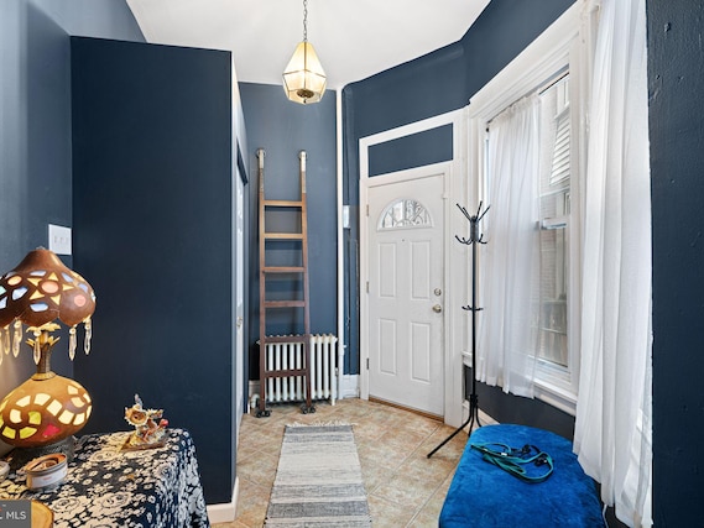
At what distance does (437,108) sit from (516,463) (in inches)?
103

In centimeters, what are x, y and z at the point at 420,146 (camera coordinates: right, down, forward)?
(57, -99, 319)

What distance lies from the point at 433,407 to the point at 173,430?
2.29 m

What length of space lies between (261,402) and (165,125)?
7.38 ft

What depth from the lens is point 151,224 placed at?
176 centimetres

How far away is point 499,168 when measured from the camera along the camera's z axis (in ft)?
7.86

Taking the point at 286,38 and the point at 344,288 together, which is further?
the point at 344,288

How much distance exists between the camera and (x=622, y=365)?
1.24 metres

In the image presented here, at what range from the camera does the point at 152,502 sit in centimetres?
92

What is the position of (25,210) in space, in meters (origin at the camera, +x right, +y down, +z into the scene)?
(-1.16, -0.19, 1.31)

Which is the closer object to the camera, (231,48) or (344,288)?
(231,48)

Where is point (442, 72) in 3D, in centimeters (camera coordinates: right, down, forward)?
(72, -154, 307)

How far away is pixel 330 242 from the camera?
357cm

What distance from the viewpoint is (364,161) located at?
11.5 feet

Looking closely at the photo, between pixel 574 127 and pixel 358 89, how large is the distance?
2.20m

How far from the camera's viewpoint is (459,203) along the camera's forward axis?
2.92m

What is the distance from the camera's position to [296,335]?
3.34m

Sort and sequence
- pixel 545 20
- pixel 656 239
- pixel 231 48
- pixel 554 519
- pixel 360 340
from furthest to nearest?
1. pixel 360 340
2. pixel 231 48
3. pixel 545 20
4. pixel 554 519
5. pixel 656 239

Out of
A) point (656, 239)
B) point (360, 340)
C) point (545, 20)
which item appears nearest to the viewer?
point (656, 239)

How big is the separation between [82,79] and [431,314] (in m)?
2.68

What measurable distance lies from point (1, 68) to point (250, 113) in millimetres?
2403

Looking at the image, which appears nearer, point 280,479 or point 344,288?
point 280,479

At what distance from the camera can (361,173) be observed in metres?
3.52
